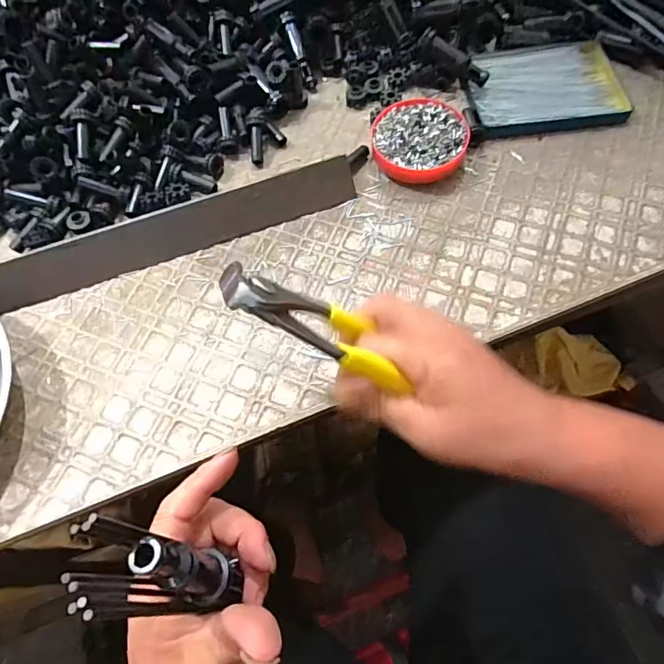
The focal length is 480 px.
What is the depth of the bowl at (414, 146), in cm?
39.2
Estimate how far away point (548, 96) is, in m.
0.419
